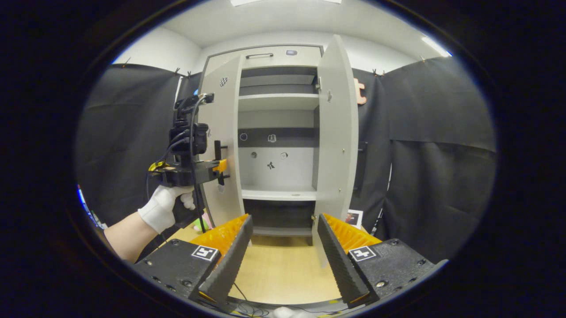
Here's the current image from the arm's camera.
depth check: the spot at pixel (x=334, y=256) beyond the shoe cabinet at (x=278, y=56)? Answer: nope
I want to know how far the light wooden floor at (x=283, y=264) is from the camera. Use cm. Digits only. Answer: 50.5
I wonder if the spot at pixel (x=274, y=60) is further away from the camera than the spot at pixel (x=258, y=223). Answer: nope
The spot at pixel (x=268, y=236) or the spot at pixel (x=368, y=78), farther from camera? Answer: spot at pixel (x=368, y=78)
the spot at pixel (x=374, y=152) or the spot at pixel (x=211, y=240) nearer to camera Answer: spot at pixel (x=211, y=240)
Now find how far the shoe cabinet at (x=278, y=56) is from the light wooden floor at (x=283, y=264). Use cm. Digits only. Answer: 105.1
